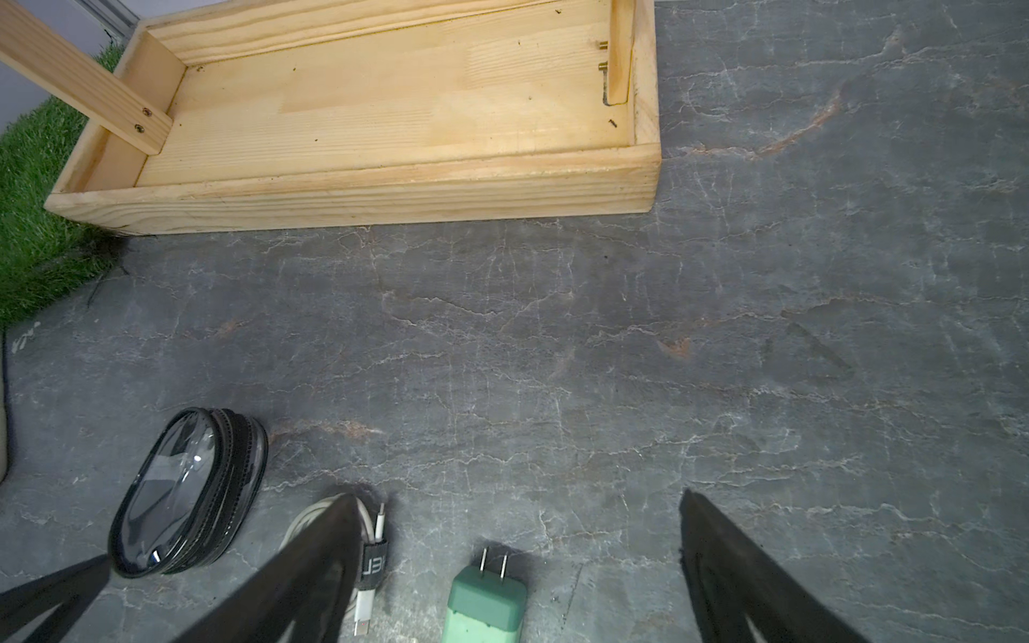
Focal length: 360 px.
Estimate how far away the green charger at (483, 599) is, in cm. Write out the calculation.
Real size ~ 4.3 cm
Edge pixels: (449, 594), (525, 607)
Apparent size = sqrt((525 - 449)**2 + (607 - 594)**2) = 77 px
Depth = focal length * real size / apparent size = 360 * 4.3 / 77 = 20.1 cm
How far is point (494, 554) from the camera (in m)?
0.232
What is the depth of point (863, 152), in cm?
25.7
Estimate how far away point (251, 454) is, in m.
0.269
